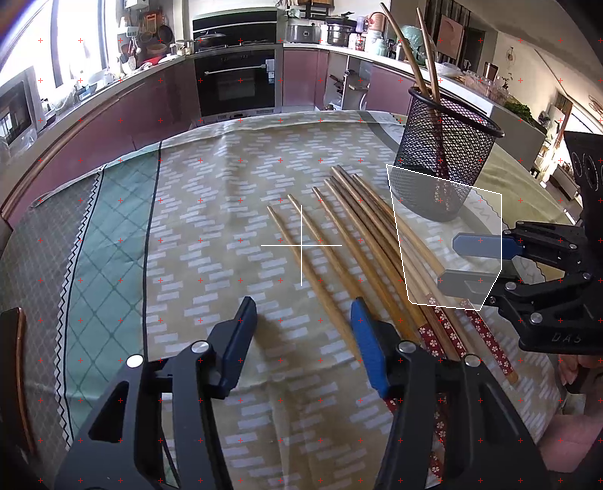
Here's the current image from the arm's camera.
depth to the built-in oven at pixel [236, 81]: 171.2 cm
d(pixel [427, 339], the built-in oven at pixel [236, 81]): 234.6 cm
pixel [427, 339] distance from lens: 11.1 cm
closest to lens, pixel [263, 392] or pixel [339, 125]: pixel [263, 392]
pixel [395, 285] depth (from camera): 13.5 cm
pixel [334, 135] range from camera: 26.0 cm
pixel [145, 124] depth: 86.5 cm
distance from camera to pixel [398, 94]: 87.5 cm
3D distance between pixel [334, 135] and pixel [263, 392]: 26.8 cm
